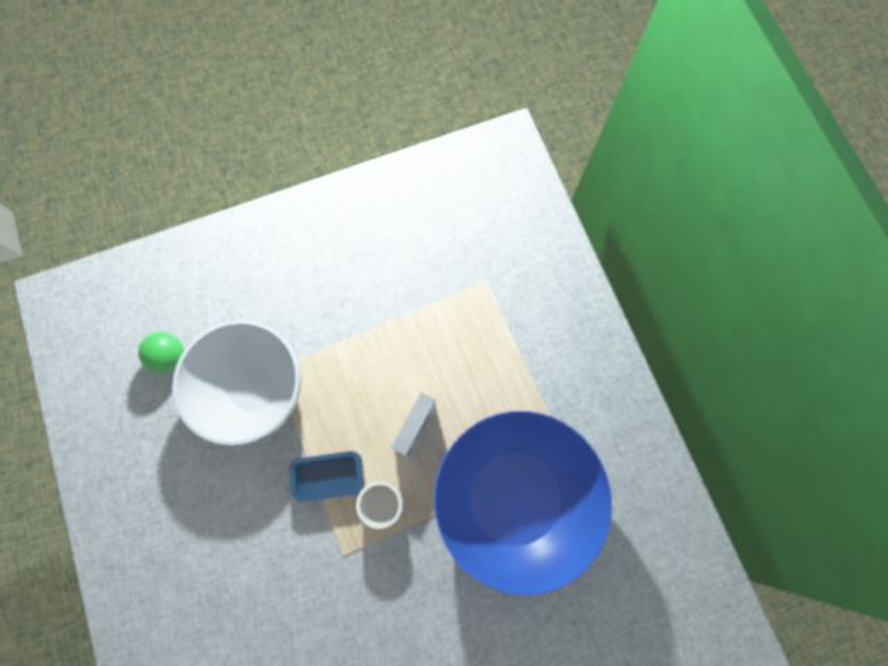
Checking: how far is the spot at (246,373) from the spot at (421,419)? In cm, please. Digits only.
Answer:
25.9
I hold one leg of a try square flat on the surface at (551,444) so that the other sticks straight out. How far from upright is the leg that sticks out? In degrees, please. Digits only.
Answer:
48
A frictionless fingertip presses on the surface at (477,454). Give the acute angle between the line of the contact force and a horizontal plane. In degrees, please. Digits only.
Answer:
48
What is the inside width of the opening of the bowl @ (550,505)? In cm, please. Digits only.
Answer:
20.6
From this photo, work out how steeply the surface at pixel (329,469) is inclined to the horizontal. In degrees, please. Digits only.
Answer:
0
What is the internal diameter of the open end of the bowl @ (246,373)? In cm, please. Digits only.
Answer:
15.0
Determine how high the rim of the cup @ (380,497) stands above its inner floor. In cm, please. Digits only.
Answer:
4.3
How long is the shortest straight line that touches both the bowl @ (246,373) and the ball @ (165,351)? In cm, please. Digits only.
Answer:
2.5
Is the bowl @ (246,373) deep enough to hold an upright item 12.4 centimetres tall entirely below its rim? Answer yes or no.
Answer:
No
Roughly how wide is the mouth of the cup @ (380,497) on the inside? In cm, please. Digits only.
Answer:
4.9
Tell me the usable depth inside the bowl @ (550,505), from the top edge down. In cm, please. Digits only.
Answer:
8.0
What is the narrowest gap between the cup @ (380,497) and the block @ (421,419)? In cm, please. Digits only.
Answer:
3.9
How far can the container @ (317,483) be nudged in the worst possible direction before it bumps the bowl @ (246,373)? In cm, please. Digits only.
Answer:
4.6
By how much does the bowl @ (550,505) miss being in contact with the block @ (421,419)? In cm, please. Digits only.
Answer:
4.5
